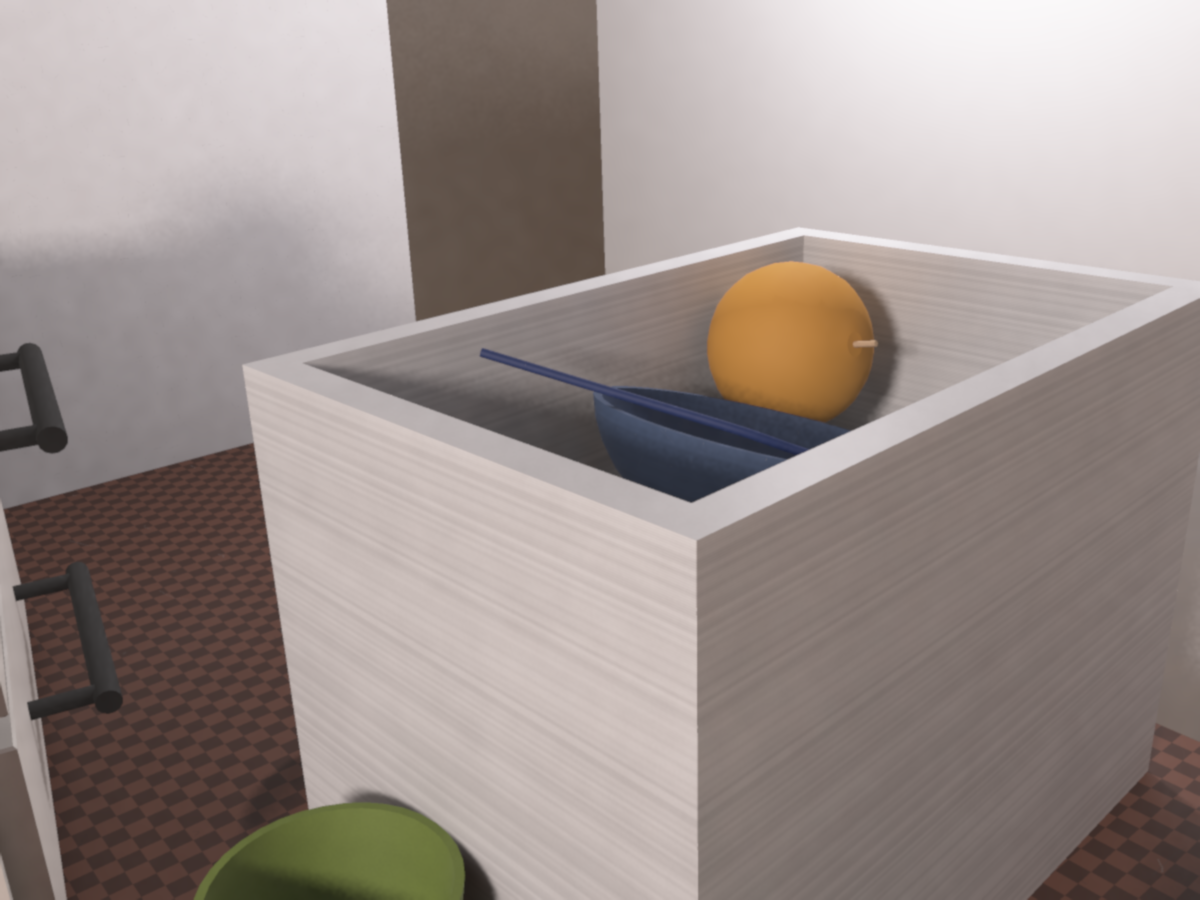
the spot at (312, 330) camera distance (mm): 963
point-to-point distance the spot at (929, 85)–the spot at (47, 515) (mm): 700
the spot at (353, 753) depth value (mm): 406
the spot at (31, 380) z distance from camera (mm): 502
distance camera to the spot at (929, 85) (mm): 839
